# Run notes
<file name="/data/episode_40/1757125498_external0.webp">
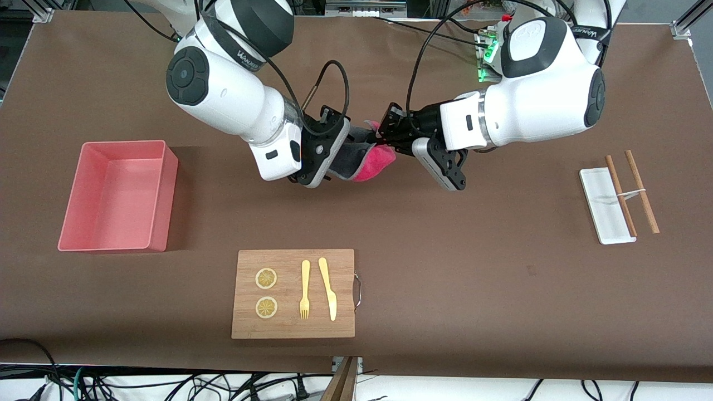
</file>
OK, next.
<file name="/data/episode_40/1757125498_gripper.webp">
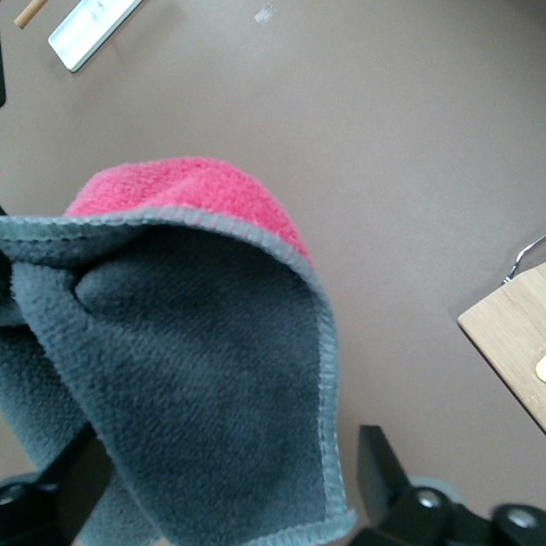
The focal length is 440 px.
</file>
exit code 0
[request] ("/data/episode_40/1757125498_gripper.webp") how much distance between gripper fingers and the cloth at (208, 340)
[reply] Approximately 48 millimetres.
